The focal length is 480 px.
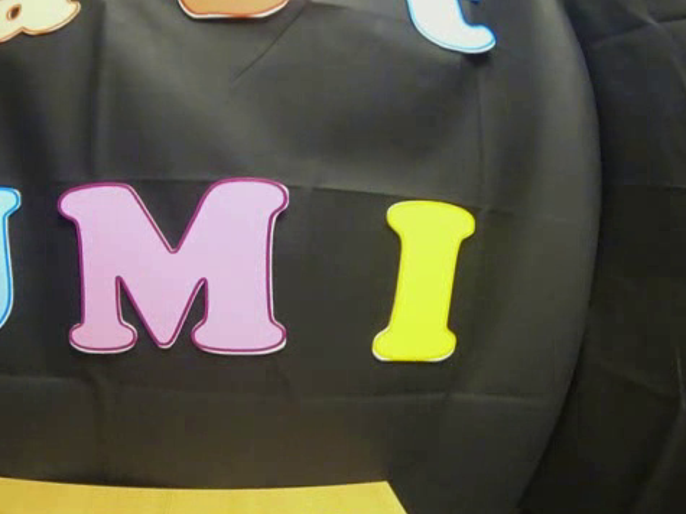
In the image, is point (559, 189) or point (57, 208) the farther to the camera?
point (559, 189)

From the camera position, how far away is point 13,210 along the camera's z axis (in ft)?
1.952

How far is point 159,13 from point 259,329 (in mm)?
641

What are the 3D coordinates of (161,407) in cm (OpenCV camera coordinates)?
(-29.4, 28.2, 68.0)

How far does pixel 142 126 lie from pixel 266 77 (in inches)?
8.74

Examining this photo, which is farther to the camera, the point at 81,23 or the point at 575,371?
the point at 575,371

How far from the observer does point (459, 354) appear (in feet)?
2.748

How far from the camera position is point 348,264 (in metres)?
0.761

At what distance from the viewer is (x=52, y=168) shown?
0.615 m

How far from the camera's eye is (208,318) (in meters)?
0.691

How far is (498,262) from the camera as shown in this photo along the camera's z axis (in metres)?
0.850

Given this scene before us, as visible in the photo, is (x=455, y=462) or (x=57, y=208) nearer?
(x=57, y=208)

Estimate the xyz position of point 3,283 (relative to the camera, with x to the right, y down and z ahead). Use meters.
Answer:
(-0.535, 0.028, 0.595)

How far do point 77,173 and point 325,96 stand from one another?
427 millimetres

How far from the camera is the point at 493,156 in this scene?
2.753ft

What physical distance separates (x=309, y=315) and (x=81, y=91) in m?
0.560

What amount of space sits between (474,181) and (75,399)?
83.0cm

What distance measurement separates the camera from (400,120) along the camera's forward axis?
78.1 cm

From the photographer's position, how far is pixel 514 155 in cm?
85.1

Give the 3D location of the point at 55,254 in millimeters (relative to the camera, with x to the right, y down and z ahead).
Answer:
(-442, -20, 624)

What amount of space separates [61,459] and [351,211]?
71.4cm
